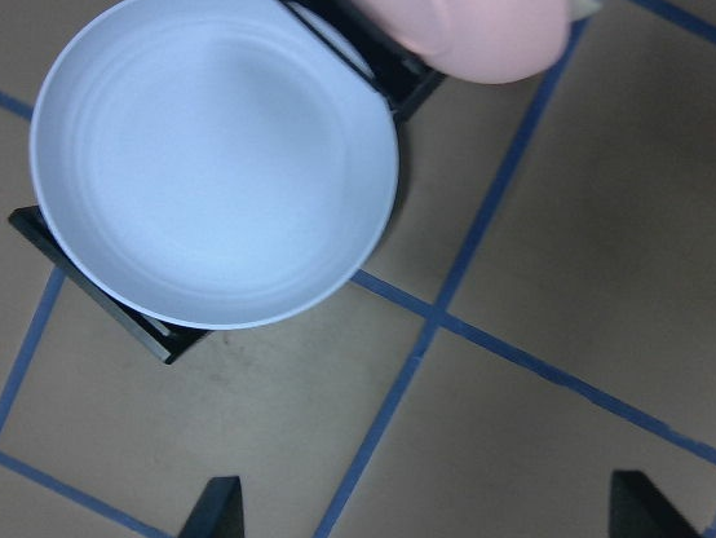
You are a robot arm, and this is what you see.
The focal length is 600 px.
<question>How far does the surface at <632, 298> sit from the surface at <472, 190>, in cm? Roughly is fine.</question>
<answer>Around 13cm.</answer>
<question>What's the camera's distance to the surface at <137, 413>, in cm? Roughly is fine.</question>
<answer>Around 43cm.</answer>
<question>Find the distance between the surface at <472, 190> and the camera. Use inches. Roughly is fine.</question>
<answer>Around 16in.</answer>
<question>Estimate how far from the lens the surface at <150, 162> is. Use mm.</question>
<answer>Around 384mm.</answer>
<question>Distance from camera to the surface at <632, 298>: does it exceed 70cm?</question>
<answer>No.</answer>
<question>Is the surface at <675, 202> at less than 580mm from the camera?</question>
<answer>Yes.</answer>
